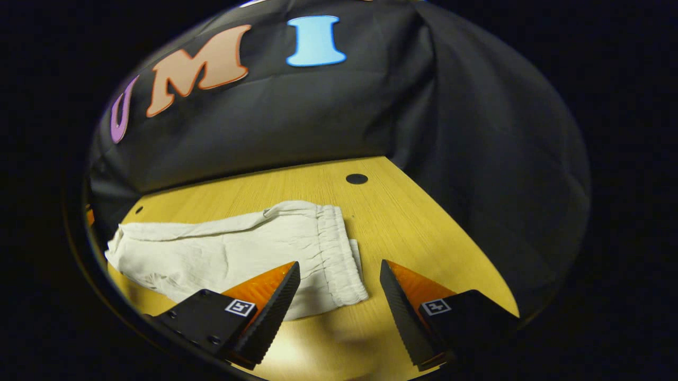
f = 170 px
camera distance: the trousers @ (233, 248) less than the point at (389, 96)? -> yep
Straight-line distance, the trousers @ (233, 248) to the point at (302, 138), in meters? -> 0.379
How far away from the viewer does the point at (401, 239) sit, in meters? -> 0.237
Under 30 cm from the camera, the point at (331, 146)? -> nope
